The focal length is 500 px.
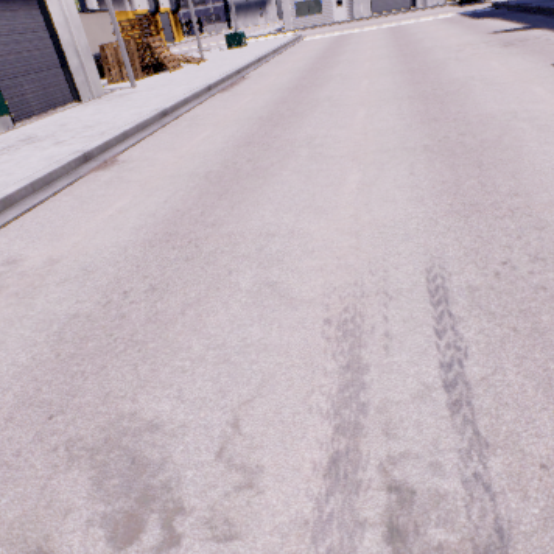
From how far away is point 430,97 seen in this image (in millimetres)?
12449

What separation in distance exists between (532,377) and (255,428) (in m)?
1.82

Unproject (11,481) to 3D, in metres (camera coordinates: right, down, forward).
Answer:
(-1.66, 1.30, 3.04)

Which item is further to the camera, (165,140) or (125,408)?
(165,140)

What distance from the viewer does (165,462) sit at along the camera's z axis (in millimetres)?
2950

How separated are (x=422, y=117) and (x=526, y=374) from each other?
27.9 ft

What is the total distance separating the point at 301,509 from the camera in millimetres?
2452

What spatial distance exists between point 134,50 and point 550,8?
860 inches

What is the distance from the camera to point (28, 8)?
21704 millimetres

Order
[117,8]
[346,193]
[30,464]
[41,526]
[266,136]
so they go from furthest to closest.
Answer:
[117,8] → [266,136] → [346,193] → [30,464] → [41,526]

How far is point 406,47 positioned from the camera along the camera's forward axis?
79.6 feet

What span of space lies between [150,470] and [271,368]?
1.16 meters

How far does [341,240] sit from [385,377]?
8.29 ft

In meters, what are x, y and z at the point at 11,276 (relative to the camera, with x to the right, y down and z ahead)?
(-3.22, 0.05, 6.35)

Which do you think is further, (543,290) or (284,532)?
(543,290)

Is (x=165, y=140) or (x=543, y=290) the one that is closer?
(x=543, y=290)

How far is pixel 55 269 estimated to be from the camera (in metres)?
6.29

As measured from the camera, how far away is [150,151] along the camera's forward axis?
12.1 m

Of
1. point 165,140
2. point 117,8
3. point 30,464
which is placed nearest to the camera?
point 30,464

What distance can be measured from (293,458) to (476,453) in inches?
41.0

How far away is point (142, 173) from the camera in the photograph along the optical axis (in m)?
10.2

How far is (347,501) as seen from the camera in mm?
2444

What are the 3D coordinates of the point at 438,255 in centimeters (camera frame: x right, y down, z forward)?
(158, -17, 488)
